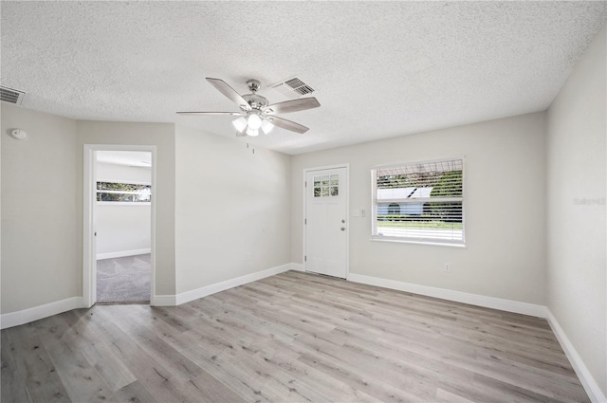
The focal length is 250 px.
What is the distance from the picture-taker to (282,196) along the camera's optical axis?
207 inches

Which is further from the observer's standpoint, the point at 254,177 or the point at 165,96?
the point at 254,177

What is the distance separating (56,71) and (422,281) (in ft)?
15.8

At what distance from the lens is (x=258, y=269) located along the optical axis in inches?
183

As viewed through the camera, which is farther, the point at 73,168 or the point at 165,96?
the point at 73,168

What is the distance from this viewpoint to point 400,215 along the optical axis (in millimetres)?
4059

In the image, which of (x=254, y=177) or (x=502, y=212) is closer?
(x=502, y=212)

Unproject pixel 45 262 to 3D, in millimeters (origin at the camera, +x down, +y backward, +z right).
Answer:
(741, -3059, -3144)

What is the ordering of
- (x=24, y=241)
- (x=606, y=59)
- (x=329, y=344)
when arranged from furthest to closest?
(x=24, y=241) → (x=329, y=344) → (x=606, y=59)

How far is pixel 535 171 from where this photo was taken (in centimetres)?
303

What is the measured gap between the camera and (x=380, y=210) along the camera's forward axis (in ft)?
14.1

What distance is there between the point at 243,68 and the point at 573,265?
3.23 m

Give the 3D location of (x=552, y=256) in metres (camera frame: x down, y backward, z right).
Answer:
(0.60, -2.72, 2.71)

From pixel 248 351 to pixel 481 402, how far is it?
1815mm

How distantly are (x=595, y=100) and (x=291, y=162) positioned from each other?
4.36 metres

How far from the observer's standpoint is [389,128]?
11.9ft

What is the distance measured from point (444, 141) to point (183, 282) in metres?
4.24

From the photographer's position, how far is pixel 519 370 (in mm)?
2033

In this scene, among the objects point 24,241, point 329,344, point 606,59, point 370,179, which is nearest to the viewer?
point 606,59

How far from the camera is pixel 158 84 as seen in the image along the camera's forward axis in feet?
7.78

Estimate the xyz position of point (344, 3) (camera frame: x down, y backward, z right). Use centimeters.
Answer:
(-112, -142, 23)

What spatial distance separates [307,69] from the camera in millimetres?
2094

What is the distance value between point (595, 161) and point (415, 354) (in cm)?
201
